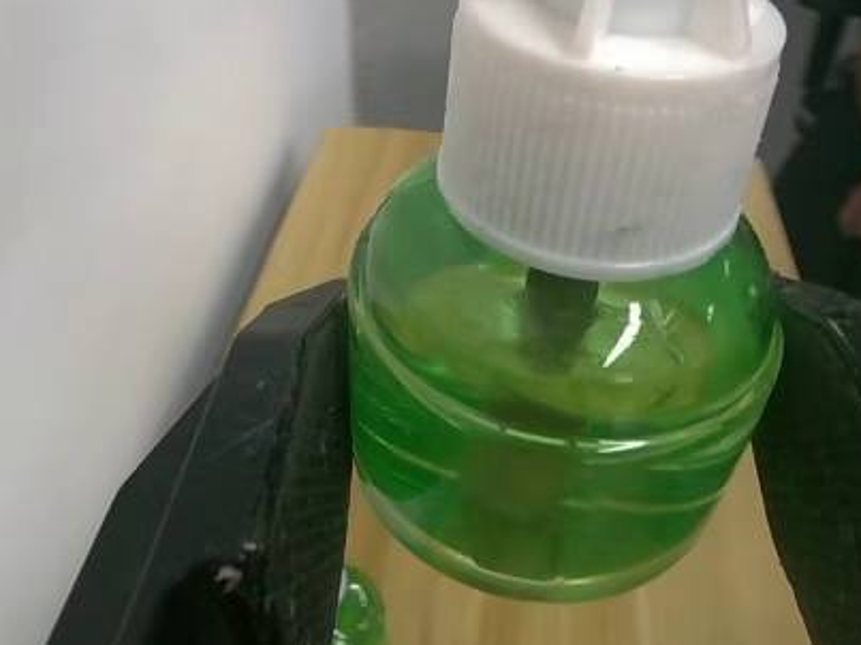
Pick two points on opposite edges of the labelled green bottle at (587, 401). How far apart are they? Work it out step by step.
Physical span ≈ 3.7 cm
Edge pixels: (351, 355), (750, 433)
Span in pixels = sqrt((750 - 351)^2 + (433 - 355)^2) = 407 px
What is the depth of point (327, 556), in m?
0.07
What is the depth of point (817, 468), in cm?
7.4
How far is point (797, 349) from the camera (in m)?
0.08
